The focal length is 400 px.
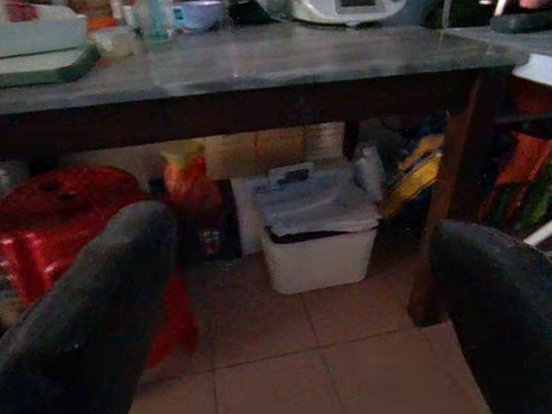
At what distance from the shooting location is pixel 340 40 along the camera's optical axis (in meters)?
0.807

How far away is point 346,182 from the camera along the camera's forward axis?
1.234 meters

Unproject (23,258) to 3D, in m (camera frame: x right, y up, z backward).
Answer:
(-0.489, -0.100, -0.771)

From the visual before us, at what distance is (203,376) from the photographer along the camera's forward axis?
39.42 inches

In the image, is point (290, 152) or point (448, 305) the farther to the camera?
point (290, 152)

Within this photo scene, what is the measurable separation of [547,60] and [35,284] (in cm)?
102.5

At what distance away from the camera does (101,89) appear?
580 mm

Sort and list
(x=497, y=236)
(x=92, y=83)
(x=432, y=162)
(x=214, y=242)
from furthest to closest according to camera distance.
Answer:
(x=214, y=242) → (x=432, y=162) → (x=92, y=83) → (x=497, y=236)

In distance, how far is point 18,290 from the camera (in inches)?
31.95

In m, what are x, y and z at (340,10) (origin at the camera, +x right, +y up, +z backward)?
(0.154, 0.473, -0.941)

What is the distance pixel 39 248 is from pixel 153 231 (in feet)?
2.624

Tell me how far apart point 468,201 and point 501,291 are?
87.7 cm

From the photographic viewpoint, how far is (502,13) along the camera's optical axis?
985 millimetres

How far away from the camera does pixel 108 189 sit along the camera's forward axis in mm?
892

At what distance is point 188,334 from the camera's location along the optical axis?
1047 mm

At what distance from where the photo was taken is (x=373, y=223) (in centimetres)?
109.8

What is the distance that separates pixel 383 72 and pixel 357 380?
28.53 inches

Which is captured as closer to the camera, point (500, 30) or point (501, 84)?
point (501, 84)

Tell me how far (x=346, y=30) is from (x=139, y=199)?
0.608 m

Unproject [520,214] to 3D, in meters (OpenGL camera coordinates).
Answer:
(0.849, -0.027, -1.364)

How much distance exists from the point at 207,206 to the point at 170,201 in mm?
116

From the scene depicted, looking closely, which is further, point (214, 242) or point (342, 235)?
point (214, 242)

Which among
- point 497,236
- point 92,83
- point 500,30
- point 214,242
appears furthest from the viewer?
point 214,242
